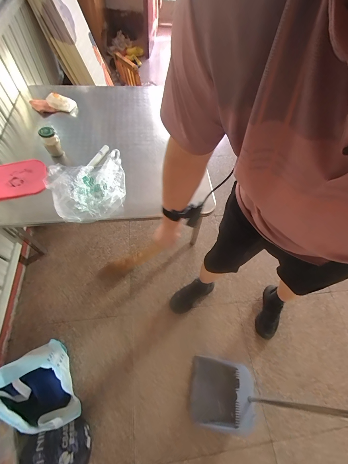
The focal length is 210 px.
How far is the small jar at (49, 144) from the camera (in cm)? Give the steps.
Endpoints: (44, 126), (59, 158)
Actual span: about 14.7 cm
Span in the image = sqrt((59 - 44)^2 + (158 - 126)^2) = 35 px
Depth = focal length * actual span / span in the image = 210 * 14.7 / 35 = 88.2 cm
